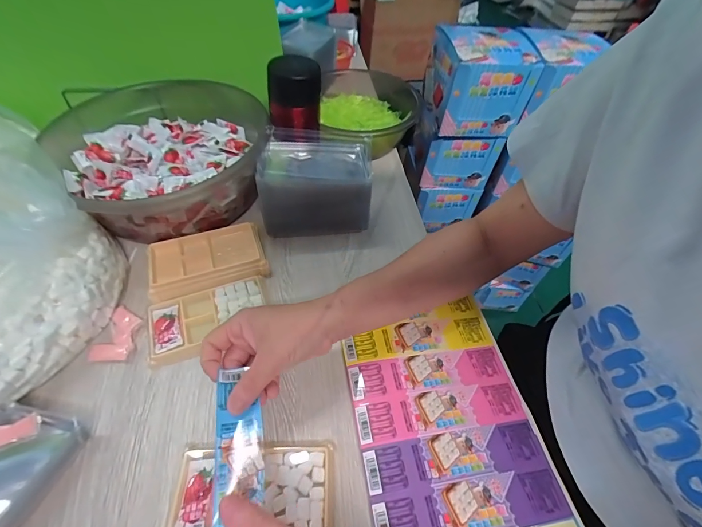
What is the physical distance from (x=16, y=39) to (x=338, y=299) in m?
0.586

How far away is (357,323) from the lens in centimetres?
33.0

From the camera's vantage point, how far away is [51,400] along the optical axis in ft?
1.139

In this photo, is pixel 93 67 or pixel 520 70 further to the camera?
pixel 520 70

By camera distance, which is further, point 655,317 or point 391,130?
point 391,130

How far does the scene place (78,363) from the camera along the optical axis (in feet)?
1.220

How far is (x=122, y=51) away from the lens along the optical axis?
19.49 inches

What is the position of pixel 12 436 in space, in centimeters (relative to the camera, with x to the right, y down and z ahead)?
(-29.3, 15.0, 30.2)

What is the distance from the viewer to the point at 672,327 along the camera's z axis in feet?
0.683

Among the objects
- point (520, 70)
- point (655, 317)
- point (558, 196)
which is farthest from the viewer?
point (520, 70)

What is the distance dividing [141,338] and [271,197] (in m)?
0.217

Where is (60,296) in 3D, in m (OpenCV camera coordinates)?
(-0.305, 0.035, 0.366)

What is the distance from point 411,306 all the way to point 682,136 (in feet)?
0.762

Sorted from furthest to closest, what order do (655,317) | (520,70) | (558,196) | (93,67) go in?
(520,70) > (93,67) > (558,196) > (655,317)

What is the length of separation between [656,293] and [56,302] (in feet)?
1.696

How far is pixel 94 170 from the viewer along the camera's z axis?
48.3cm

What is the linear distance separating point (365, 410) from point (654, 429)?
0.218m

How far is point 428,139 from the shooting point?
0.709m

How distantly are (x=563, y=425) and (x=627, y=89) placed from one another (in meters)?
0.288

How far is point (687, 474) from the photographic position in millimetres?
204

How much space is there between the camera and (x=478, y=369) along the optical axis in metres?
0.377

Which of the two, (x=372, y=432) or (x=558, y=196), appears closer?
(x=558, y=196)

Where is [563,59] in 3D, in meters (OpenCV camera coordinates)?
(0.366, -0.352, 0.601)
